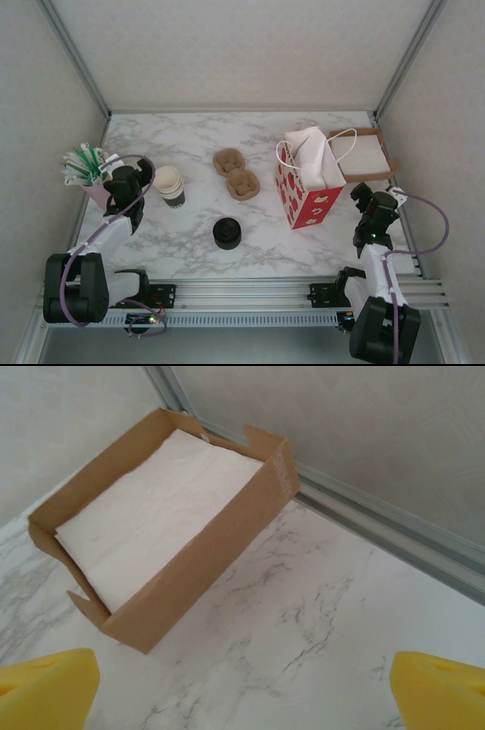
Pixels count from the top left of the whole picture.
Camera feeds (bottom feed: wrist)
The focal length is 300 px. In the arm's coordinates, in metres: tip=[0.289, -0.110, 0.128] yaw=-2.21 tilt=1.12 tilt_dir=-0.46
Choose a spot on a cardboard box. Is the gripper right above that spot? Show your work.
Cardboard box: at (205, 547)
Spot straight below the gripper: (310, 721)
Gap right in the picture ≈ -0.059 m
Gap up in the picture ≈ 0.112 m
Picture right, in the arm's axes = (cos(yaw), sin(yaw)) = (cos(-2.21), sin(-2.21)) = (-0.597, -0.803)
Picture up, in the arm's axes = (-sin(yaw), cos(yaw)) = (0.803, -0.597)
Move = gap right × picture right + gap up × picture up = -0.059 × (-0.597, -0.803) + 0.112 × (0.803, -0.597) = (0.125, -0.019) m
Target = tip + move = (0.289, -0.110) + (0.125, -0.019) = (0.414, -0.129) m
Length of the move = √(0.125² + (-0.019)²) = 0.126 m
Lined up (within 0.02 m)? 0.126 ≥ 0.02, so no
